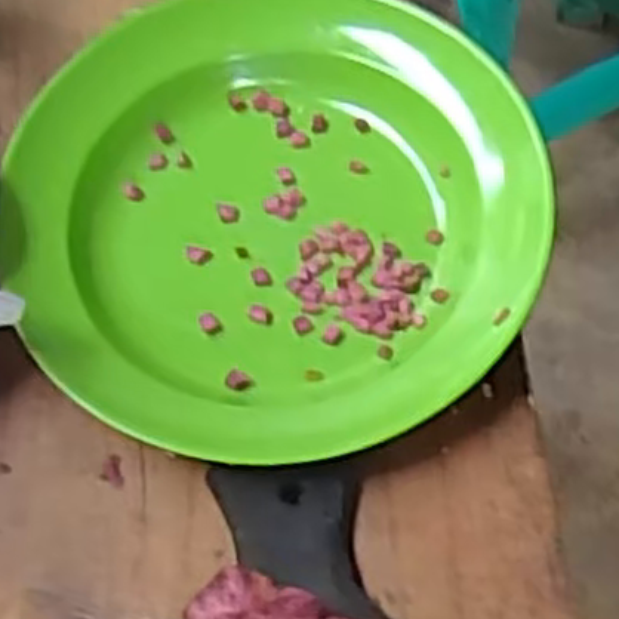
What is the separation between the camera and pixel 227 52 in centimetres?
51.4

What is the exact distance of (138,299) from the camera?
466 mm

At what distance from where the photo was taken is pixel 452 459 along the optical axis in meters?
0.43

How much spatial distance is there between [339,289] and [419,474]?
3.35 inches

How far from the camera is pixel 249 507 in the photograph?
41.7cm

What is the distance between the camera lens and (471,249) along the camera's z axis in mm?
462

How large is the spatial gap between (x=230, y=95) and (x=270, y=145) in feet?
0.10

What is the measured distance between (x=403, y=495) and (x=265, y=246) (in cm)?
12.4

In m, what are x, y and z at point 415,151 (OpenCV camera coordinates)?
(0.045, -0.067, 0.491)

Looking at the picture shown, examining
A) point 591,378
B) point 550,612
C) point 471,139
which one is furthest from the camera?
point 591,378

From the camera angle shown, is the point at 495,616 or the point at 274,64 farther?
the point at 274,64

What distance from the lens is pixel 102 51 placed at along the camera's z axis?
506mm

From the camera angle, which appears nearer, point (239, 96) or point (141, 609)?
point (141, 609)

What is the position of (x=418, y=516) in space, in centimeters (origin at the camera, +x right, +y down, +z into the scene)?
(4.0, 7.7, 42.2)

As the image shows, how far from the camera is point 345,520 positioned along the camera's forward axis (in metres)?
0.42

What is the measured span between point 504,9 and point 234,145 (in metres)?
0.75

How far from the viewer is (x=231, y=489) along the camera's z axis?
0.42 meters

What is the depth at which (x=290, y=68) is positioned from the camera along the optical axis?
1.684 feet

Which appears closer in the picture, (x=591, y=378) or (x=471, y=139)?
(x=471, y=139)

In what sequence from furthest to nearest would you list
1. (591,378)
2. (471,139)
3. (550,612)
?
(591,378) > (471,139) > (550,612)

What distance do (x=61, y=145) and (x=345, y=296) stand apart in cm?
13.9

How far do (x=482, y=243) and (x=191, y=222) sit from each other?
0.410ft

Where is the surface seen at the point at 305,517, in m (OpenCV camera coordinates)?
(-0.001, 0.076, 0.415)
